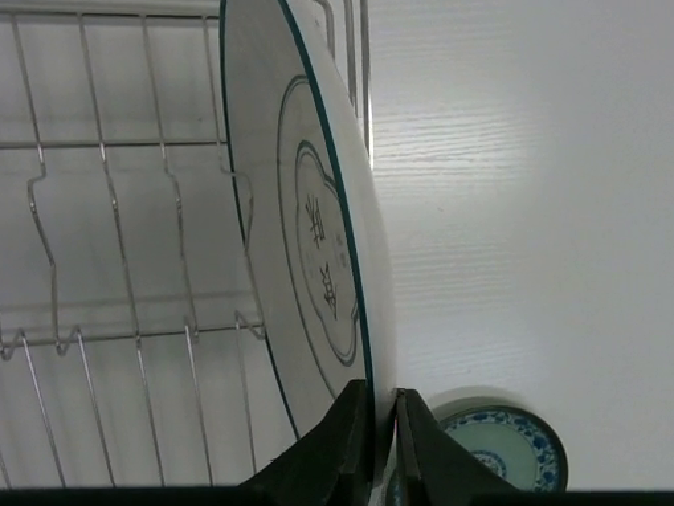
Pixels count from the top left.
Is the rack at pixel <97, 215> within 13 centimetres of the gripper's fingertips by straight-line distance? (Y/N)

N

Would the plate at pixel <506, 439> require a move to the left to line up with the stationary gripper? (Y/N)

Y

Does pushing the gripper 6 centimetres ahead make its fingertips overshoot the plate at pixel <506, 439>? (Y/N)

N

The plate at pixel <506, 439> remains still. In the picture, must the rack at pixel <97, 215> travel down or up to get to it?

down

